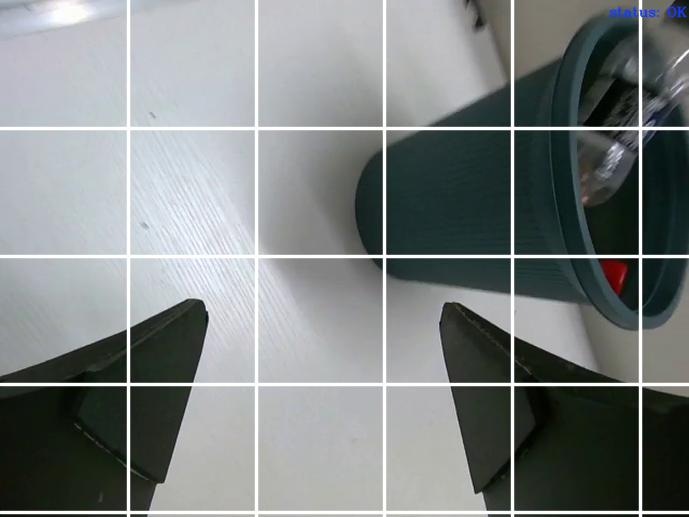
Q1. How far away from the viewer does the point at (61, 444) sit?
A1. 73 mm

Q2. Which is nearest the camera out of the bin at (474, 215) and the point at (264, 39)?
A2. The bin at (474, 215)

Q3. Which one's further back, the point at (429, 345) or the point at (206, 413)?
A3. The point at (429, 345)

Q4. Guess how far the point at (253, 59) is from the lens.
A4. 392 mm

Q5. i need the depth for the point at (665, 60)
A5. 302 mm

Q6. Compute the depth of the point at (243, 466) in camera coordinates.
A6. 377 mm

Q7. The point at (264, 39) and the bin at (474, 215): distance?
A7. 259 mm

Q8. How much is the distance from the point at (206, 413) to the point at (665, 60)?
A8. 447 mm

